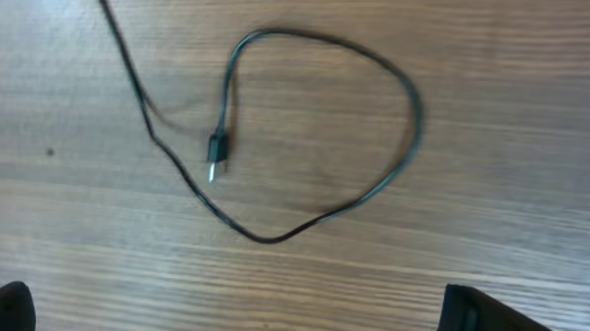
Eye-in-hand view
How far into the scene is the point at (390, 319), counting from the camera?
Options: 293 mm | 610 mm | 423 mm | 203 mm
-> 293 mm
How far back from the lens is the point at (169, 203)?
Options: 147 mm | 554 mm | 76 mm | 285 mm
-> 285 mm
For this image, determine the depth of the point at (582, 95).
Options: 114 mm | 238 mm | 494 mm
-> 238 mm
I'd like the distance from the camera to the point at (479, 92).
Options: 242 mm | 153 mm
-> 242 mm
what depth is the point at (11, 82) at
Options: 180 mm | 270 mm
-> 270 mm
Estimate how far the point at (479, 92) lies from the point at (582, 95) in the physical scene.
Options: 17 mm | 49 mm | 24 mm | 34 mm
-> 49 mm
At what distance from the camera does the point at (585, 113) appear?
Options: 503 mm | 240 mm | 114 mm
-> 240 mm
Checking: how far is the point at (11, 82) from the point at (585, 113)?
Options: 687 mm | 346 mm
-> 346 mm
